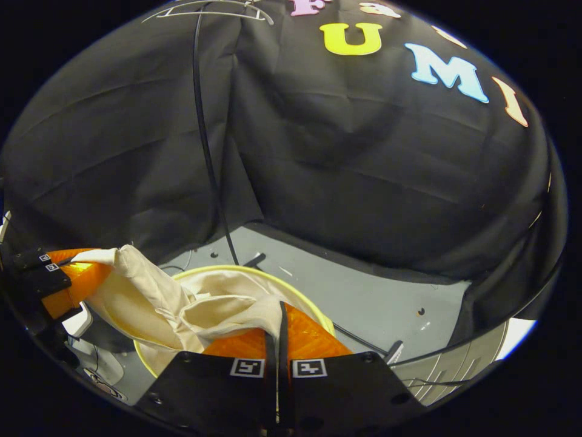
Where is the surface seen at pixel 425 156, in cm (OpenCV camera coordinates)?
(52.4, -27.2, 58.4)

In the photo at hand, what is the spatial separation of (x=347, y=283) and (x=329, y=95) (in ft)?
2.95

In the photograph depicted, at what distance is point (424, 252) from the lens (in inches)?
30.38

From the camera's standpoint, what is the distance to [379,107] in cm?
58.1

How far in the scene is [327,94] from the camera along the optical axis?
63.0 centimetres

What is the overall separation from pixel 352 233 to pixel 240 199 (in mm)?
612

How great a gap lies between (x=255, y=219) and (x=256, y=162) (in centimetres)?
35.9

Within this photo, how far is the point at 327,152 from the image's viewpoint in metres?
0.76

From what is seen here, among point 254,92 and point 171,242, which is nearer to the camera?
point 254,92

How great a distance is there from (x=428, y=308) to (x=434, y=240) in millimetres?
353

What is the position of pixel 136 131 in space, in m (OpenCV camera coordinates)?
(-0.659, -0.441, 0.566)

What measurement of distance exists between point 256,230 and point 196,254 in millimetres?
375

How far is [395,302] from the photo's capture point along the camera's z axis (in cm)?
67.6

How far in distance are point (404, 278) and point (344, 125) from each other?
814 mm

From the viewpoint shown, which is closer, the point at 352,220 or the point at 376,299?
the point at 376,299

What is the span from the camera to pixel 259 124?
0.80 meters

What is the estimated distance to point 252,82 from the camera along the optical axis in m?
0.69

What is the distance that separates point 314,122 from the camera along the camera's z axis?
28.16 inches

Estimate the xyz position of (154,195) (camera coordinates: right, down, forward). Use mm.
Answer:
(-656, -130, 767)

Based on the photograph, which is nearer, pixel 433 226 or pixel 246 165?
pixel 433 226

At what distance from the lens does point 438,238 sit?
70.8cm
